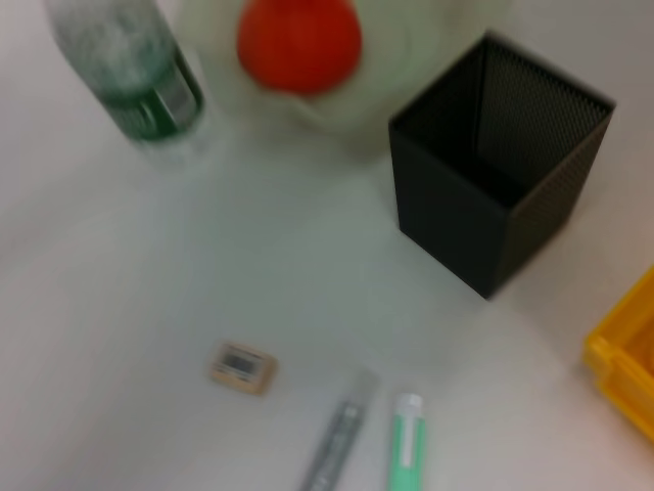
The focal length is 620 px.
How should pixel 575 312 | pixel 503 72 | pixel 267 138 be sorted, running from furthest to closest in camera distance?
1. pixel 267 138
2. pixel 575 312
3. pixel 503 72

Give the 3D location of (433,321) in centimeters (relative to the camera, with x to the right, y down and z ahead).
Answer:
(5.6, 4.2, 34.5)

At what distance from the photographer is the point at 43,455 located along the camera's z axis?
338 millimetres

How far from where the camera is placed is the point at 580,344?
331 mm

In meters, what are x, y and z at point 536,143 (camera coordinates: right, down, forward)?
(0.099, -0.050, 0.304)

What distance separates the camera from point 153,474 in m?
0.33

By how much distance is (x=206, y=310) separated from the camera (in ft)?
1.19

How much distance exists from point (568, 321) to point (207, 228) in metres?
0.22

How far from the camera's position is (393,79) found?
1.372 ft

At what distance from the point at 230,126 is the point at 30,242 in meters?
0.15

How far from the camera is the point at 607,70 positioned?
401mm

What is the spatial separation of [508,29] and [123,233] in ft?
0.95

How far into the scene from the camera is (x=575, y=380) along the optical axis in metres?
0.32

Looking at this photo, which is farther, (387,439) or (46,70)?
(46,70)

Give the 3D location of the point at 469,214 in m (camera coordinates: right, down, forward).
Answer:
(0.061, -0.015, 0.280)

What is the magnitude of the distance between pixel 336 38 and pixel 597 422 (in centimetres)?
26.3

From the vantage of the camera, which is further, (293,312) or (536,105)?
(293,312)

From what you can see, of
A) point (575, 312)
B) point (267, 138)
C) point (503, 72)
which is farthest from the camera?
point (267, 138)

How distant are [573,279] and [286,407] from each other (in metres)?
0.17

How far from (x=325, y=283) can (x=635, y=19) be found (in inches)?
10.78

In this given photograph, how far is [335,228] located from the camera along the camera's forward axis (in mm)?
377

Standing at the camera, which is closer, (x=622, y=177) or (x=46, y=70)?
(x=622, y=177)

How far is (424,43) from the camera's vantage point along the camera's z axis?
0.43 metres
